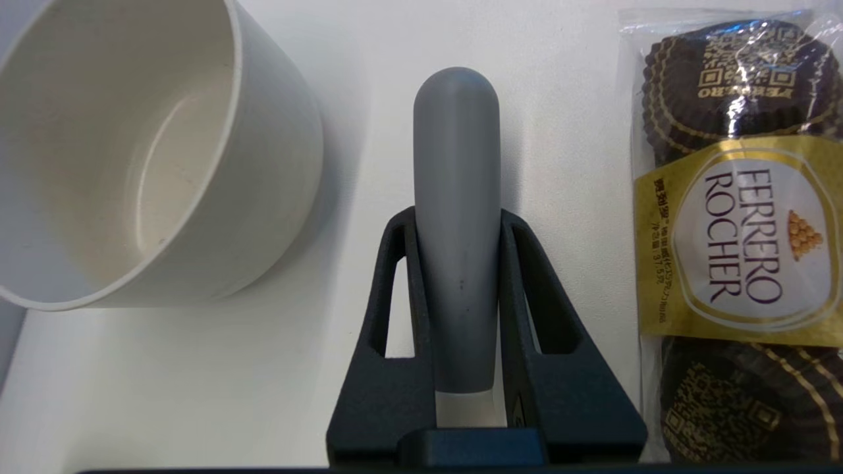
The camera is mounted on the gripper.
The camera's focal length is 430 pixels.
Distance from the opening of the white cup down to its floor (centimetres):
5.3 centimetres
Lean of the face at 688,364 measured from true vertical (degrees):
42°
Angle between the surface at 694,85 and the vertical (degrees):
64°
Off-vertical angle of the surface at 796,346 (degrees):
83°
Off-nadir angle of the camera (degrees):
24°
